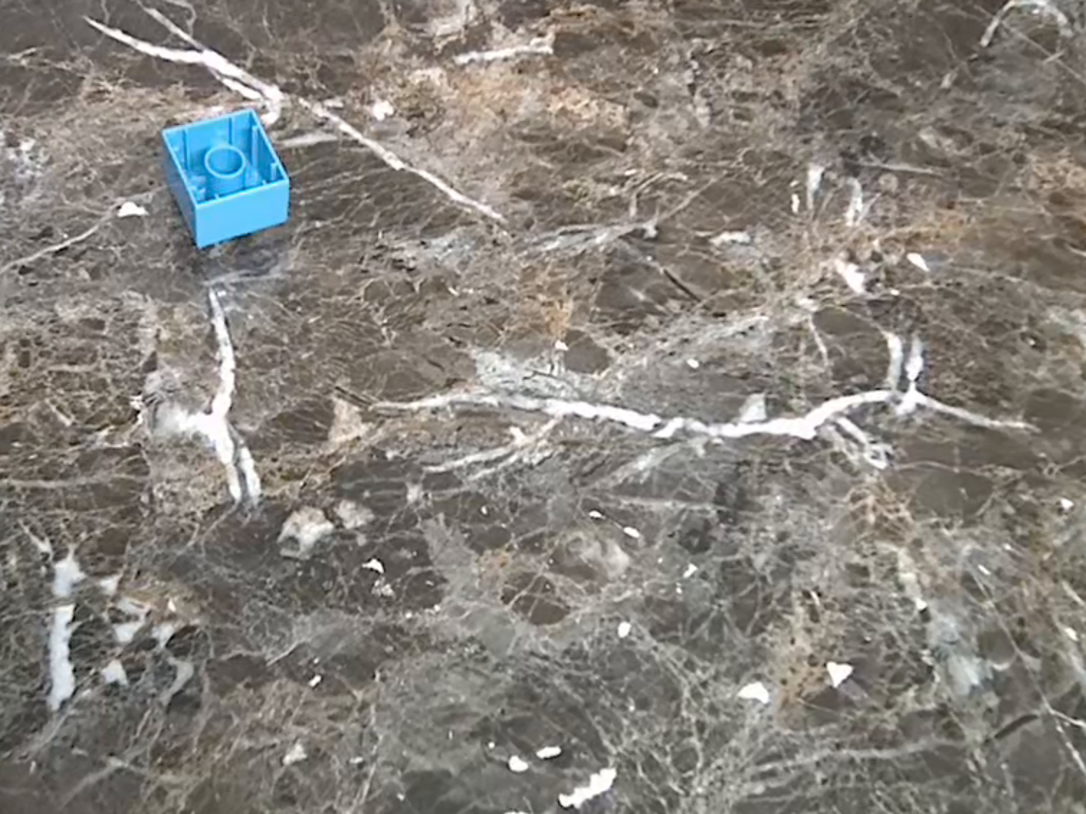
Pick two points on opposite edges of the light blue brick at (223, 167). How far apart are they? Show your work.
Real span ≈ 4.1 cm
Endpoints: (208, 118), (245, 237)
Span in the image = √((245 − 208)² + (237 − 118)²) = 125 px
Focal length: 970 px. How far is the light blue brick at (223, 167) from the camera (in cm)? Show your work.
Distance from the camera = focal length × real span ÷ span in the image = 970 × 4.1 ÷ 125 = 31.8 cm
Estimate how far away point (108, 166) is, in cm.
33.2
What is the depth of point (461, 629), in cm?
27.6
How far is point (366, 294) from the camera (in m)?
0.324
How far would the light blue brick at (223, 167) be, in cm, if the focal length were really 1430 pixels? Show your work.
Distance from the camera = focal length × real span ÷ span in the image = 1430 × 4.1 ÷ 125 = 46.9 cm
